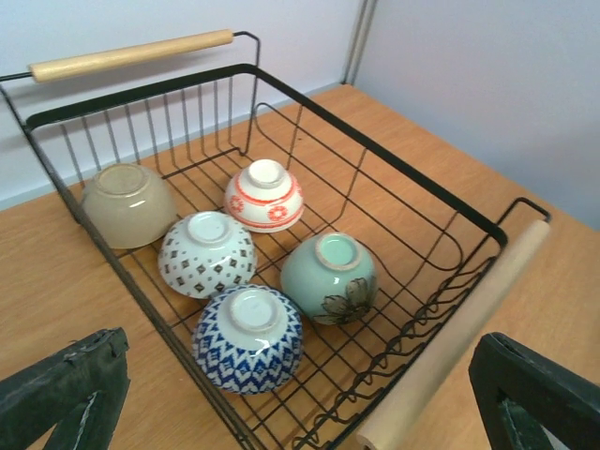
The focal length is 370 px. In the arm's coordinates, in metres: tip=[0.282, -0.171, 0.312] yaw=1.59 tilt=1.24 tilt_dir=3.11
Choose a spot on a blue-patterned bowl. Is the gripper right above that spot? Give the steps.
Blue-patterned bowl: at (247, 344)
Where the gripper would land: below the image
Error right in the image: about -0.016 m
Error up in the image: about 0.112 m
Image right, in the arm's axes = (cos(yaw), sin(yaw)) = (cos(1.59), sin(1.59)) = (-0.019, 1.000)
Image up, in the arm's axes = (-sin(yaw), cos(yaw)) = (-1.000, -0.019)
Move = error right * image right + error up * image up = -0.016 * (-0.019, 1.000) + 0.112 * (-1.000, -0.019) = (-0.112, -0.018) m
Target = tip + move = (0.282, -0.171) + (-0.112, -0.018) = (0.170, -0.189) m
Distance to move = sqrt((-0.112)^2 + (-0.018)^2) = 0.113 m
Lined up (within 0.02 m)? 0.113 >= 0.02, so no
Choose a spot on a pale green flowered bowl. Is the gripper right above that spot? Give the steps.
Pale green flowered bowl: at (328, 276)
Where the gripper would land: below the image
Error right in the image: about 0.064 m
Error up in the image: about 0.198 m
Image right, in the arm's axes = (cos(yaw), sin(yaw)) = (cos(1.59), sin(1.59)) = (-0.019, 1.000)
Image up, in the arm's axes = (-sin(yaw), cos(yaw)) = (-1.000, -0.019)
Move = error right * image right + error up * image up = 0.064 * (-0.019, 1.000) + 0.198 * (-1.000, -0.019) = (-0.199, 0.060) m
Target = tip + move = (0.282, -0.171) + (-0.199, 0.060) = (0.083, -0.111) m
Distance to move = sqrt((-0.199)^2 + 0.060^2) = 0.208 m
Lined up (within 0.02 m)? 0.208 >= 0.02, so no
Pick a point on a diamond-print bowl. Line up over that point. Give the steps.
Diamond-print bowl: at (207, 257)
Where the gripper would land: below the image
Error right in the image: about -0.069 m
Error up in the image: about 0.209 m
Image right, in the arm's axes = (cos(yaw), sin(yaw)) = (cos(1.59), sin(1.59)) = (-0.019, 1.000)
Image up, in the arm's axes = (-sin(yaw), cos(yaw)) = (-1.000, -0.019)
Move = error right * image right + error up * image up = -0.069 * (-0.019, 1.000) + 0.209 * (-1.000, -0.019) = (-0.208, -0.073) m
Target = tip + move = (0.282, -0.171) + (-0.208, -0.073) = (0.074, -0.244) m
Distance to move = sqrt((-0.208)^2 + (-0.073)^2) = 0.220 m
Lined up to begin with (within 0.02 m)? 0.220 >= 0.02, so no
